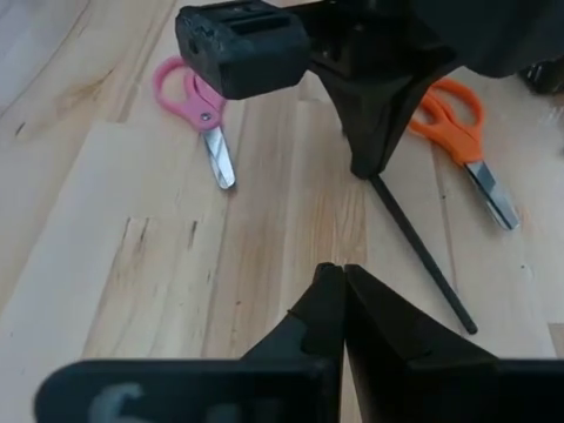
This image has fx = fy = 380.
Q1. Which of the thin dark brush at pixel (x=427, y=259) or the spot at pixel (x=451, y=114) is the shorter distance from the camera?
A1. the thin dark brush at pixel (x=427, y=259)

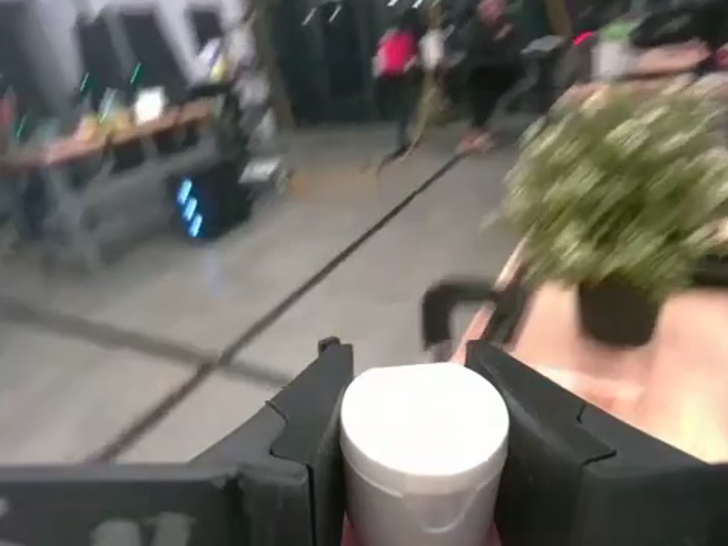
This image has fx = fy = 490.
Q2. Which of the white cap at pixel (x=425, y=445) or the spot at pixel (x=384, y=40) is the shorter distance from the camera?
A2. the white cap at pixel (x=425, y=445)

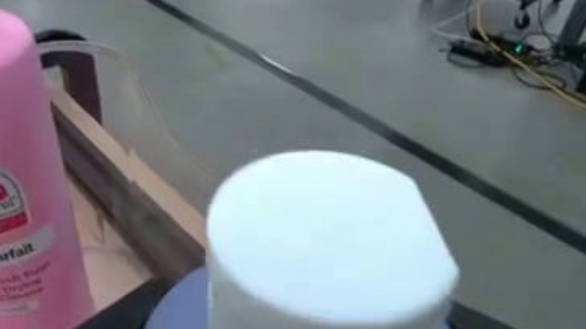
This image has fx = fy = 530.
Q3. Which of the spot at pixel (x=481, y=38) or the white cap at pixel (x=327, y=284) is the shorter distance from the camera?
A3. the white cap at pixel (x=327, y=284)

